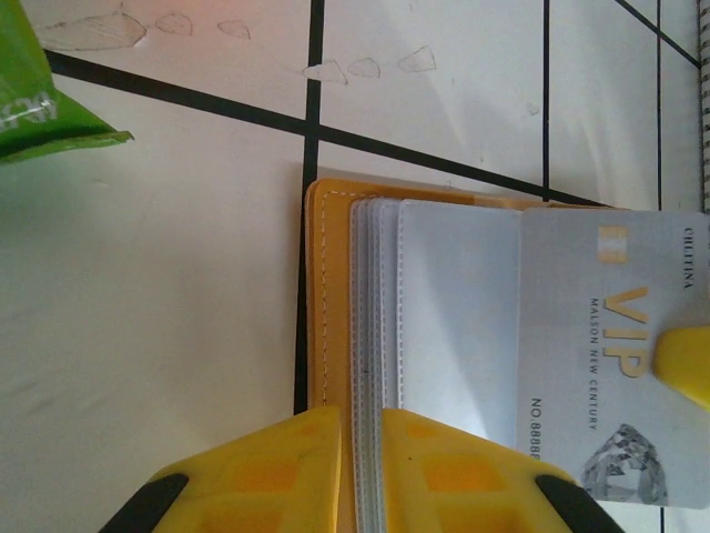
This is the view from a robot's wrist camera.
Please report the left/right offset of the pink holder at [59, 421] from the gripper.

not in frame

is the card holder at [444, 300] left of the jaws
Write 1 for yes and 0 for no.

0

